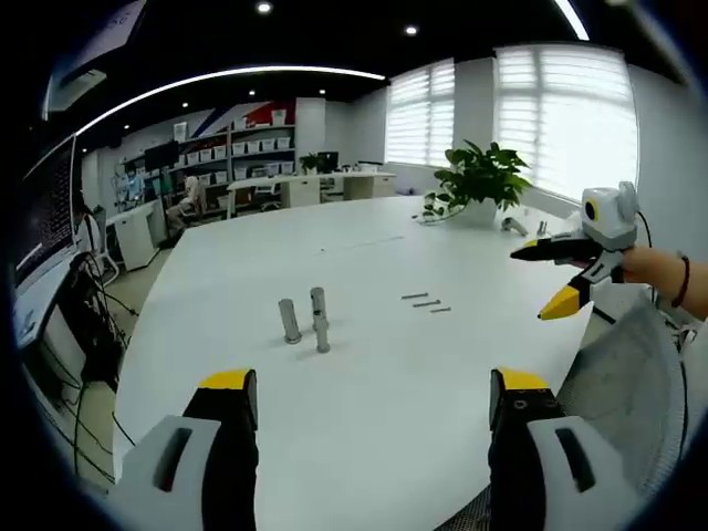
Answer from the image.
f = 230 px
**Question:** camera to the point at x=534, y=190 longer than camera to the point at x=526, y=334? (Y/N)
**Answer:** Y

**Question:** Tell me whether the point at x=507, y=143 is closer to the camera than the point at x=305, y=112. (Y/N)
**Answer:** Y

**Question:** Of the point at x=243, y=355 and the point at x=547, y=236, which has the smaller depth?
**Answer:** The point at x=243, y=355 is nearer the lens.

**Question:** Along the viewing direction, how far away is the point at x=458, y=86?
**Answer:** 2.28 m.

